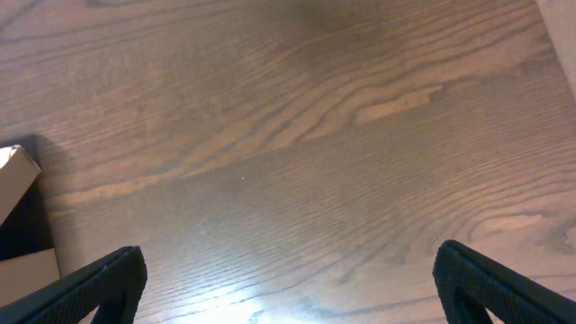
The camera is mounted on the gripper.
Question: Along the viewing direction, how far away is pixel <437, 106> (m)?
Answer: 0.366

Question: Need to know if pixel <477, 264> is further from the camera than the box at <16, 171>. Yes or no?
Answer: No

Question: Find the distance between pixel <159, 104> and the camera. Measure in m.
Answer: 0.368

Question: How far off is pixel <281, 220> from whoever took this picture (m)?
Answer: 0.357

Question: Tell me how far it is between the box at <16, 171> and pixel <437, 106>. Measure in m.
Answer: 0.504

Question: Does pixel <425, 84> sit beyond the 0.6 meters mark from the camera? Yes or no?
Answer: No

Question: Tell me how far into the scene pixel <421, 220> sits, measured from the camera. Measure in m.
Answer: 0.356

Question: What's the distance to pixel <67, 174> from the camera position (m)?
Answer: 0.362

